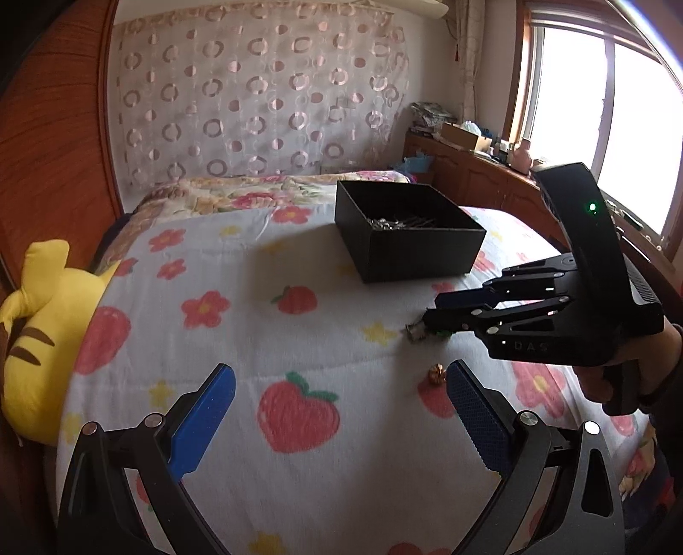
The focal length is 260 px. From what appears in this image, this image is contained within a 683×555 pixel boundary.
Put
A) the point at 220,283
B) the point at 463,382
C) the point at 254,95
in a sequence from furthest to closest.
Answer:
the point at 254,95 → the point at 220,283 → the point at 463,382

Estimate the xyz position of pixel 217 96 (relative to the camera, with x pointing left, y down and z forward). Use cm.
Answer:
(87.4, -137.4, 132.7)

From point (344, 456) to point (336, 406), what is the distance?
1.28 inches

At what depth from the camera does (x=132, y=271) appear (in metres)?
0.226

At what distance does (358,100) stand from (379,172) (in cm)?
87.0

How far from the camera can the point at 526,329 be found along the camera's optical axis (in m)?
0.124

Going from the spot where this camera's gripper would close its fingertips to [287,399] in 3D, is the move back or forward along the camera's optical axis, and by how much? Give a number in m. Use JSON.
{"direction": "forward", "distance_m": 0.020}

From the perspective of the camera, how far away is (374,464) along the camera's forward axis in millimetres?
123

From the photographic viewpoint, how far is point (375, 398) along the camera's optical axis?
157 millimetres

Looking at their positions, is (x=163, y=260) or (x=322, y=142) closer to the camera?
(x=163, y=260)

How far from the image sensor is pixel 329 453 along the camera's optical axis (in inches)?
5.00

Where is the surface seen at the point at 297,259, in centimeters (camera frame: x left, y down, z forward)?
(4.5, -3.1, 26.2)

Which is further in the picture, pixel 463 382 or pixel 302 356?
pixel 302 356

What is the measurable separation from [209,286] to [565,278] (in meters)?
0.296

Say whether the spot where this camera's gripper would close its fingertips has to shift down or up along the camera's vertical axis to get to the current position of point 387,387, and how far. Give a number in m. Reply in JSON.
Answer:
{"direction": "down", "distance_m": 0.029}

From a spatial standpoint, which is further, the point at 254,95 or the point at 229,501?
the point at 254,95

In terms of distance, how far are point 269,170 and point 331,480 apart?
2.112 meters

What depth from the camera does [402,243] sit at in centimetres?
21.9

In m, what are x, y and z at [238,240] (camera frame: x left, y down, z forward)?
(0.118, -0.056, 0.281)

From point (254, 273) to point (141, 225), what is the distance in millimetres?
866

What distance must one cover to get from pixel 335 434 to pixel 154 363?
0.138 m

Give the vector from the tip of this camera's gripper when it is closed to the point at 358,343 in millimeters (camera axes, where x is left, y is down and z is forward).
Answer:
(-13, 4, 59)

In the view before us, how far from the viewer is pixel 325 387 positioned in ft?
0.524

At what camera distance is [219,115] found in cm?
142.8

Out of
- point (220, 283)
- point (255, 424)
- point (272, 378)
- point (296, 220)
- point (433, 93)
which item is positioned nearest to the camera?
point (255, 424)

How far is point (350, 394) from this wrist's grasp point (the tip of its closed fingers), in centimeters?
4.2

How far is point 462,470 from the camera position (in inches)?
4.64
